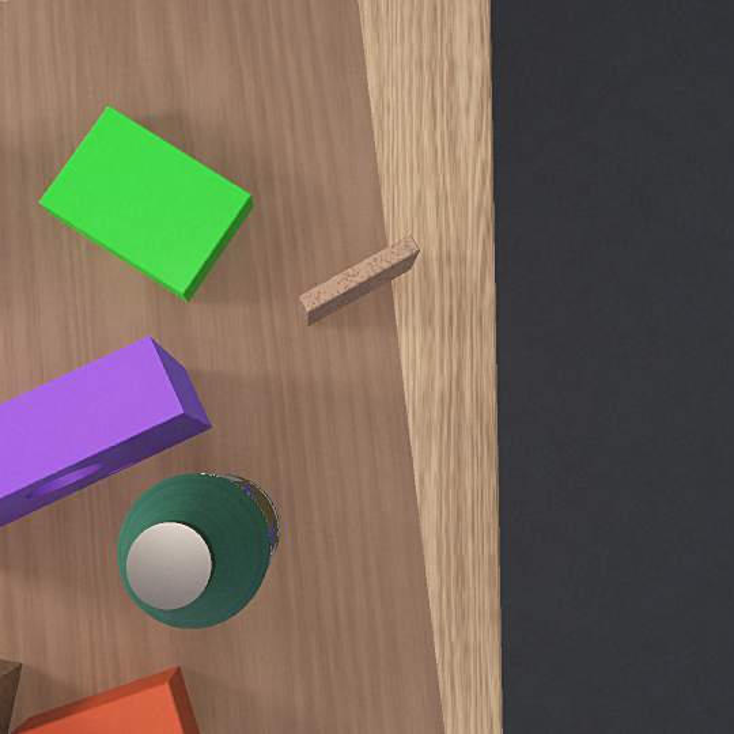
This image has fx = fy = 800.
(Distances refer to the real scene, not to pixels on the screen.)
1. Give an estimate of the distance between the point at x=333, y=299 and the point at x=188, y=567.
8 inches.
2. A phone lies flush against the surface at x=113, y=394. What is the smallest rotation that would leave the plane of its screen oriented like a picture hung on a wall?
90 deg.
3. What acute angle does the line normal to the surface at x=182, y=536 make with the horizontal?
90 deg.
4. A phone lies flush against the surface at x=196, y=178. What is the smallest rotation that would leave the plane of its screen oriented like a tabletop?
0 deg.
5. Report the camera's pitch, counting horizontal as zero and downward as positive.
81 deg.
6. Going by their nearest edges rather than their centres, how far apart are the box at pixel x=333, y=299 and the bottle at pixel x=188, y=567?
4 inches.
